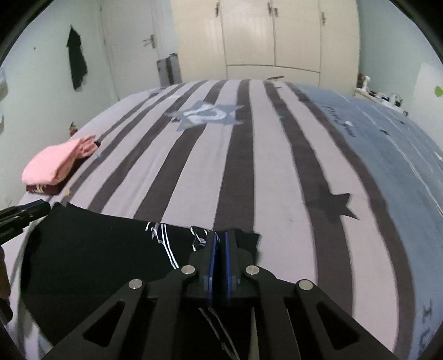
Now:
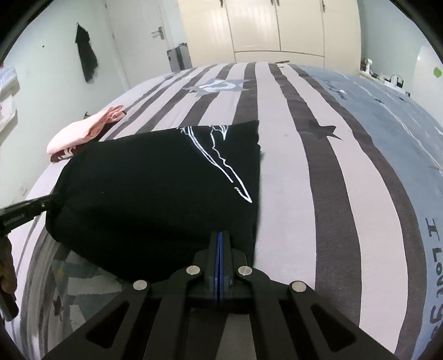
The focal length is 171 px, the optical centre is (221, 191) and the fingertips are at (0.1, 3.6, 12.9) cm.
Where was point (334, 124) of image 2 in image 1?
[348, 189]
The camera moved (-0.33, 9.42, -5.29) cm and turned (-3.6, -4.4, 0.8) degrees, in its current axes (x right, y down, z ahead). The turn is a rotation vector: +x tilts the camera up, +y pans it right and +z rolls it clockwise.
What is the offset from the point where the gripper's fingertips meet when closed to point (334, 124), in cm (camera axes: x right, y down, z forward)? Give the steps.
Match in image 1: (348, 189)
Lens distortion: too large to triangulate
Depth by eye ≈ 22.2 cm
Right of the camera ≈ 18.6 cm
Down from the camera ≈ -11.1 cm
From the fingertips = (right, down, depth) - fingertips = (18.6, -11.1, 22.2) - (0.1, 3.6, 12.9) = (18.5, -14.7, 9.3) cm
Between the fingers? no
